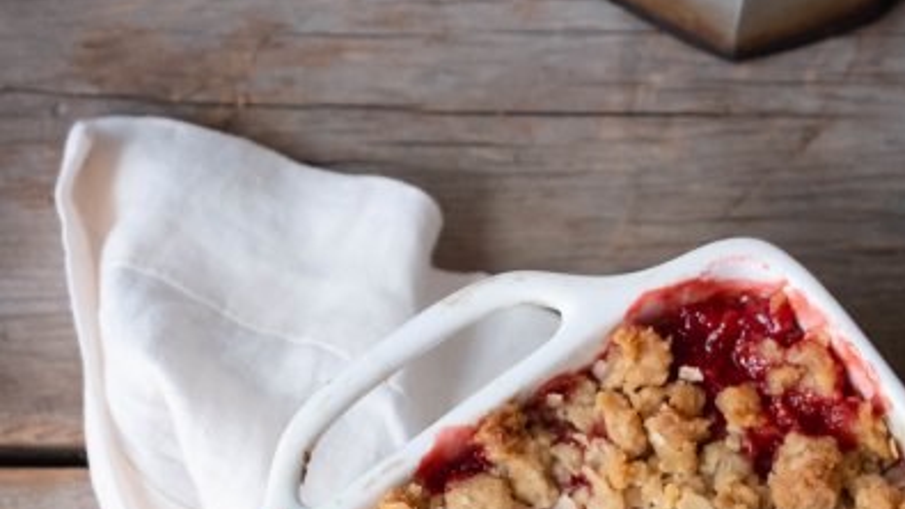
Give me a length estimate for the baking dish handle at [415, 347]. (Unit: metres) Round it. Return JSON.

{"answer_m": 0.11}

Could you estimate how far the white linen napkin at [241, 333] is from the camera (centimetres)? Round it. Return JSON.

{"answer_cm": 87}

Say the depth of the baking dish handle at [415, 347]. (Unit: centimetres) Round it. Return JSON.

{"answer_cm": 79}

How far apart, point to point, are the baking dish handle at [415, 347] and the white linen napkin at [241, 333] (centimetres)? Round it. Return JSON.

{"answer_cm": 10}

